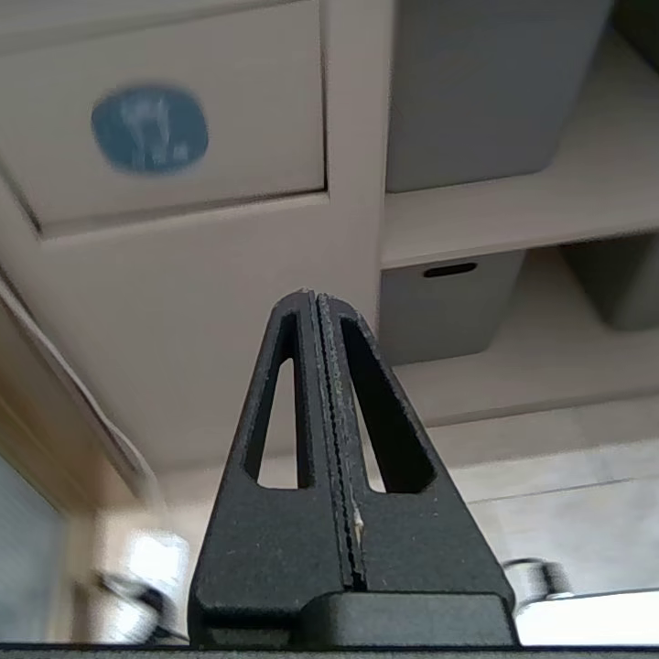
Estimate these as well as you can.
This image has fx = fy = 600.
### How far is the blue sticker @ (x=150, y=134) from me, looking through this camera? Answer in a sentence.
The blue sticker @ (x=150, y=134) lies at roughly 52.8 centimeters from the camera.

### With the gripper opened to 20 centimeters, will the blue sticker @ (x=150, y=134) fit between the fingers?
yes

